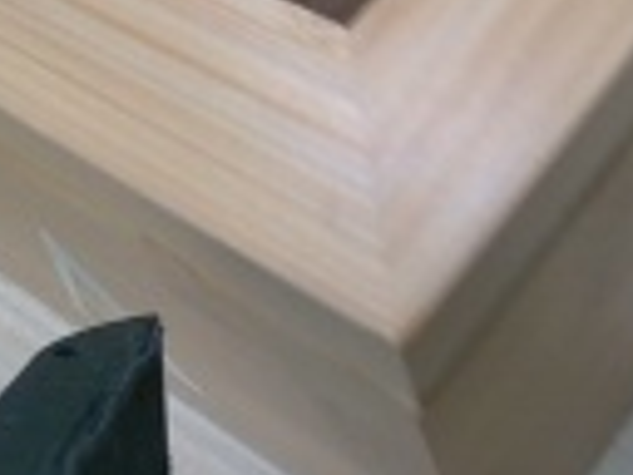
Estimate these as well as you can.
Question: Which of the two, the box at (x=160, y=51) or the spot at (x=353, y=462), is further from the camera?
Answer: the spot at (x=353, y=462)

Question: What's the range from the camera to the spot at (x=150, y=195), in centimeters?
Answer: 9.6 centimeters

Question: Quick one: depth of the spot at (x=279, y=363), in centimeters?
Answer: 11.2 centimeters

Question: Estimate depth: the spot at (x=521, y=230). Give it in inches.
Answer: 3.6 inches

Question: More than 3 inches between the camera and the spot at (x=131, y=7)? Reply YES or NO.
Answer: YES

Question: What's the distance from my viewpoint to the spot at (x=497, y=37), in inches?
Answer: 3.8 inches

